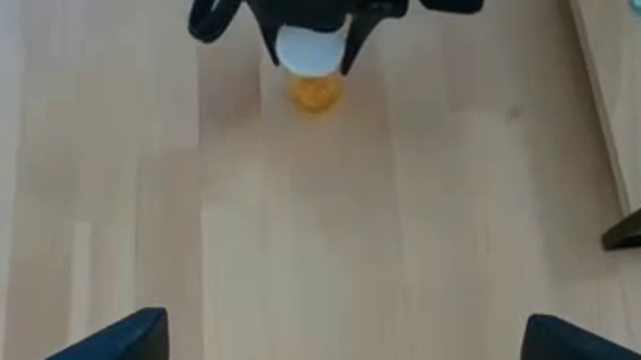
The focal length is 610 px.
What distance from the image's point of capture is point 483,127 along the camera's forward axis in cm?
45.3

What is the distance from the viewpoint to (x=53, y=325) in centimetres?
40.9

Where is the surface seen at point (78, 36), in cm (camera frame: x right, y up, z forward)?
(-19.5, 11.5, 49.3)

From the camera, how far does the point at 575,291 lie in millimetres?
408

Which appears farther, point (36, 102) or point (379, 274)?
point (36, 102)

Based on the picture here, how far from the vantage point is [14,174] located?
451mm

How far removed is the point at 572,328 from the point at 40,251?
412 millimetres

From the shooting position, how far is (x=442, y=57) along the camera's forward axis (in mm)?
476

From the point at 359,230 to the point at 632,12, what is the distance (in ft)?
0.773

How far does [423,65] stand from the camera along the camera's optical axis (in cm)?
47.4

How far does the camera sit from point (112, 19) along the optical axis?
498 mm

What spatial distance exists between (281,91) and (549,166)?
20.2cm

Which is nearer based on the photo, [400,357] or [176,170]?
[400,357]

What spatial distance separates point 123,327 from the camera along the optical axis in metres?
0.092

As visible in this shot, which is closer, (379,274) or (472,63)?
(379,274)

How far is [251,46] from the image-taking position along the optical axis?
1.591 feet

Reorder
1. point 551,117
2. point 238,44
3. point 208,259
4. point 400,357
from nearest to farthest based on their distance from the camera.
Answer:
point 400,357, point 208,259, point 551,117, point 238,44

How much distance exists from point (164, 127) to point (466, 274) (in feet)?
0.802

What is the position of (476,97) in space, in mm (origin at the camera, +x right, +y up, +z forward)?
(114, 60, 462)

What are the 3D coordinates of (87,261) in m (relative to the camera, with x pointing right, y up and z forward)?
(-0.167, -0.058, 0.425)

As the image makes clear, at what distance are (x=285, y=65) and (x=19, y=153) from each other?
221 millimetres

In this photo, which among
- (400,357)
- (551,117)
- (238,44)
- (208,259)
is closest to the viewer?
(400,357)

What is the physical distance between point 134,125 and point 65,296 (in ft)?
0.451
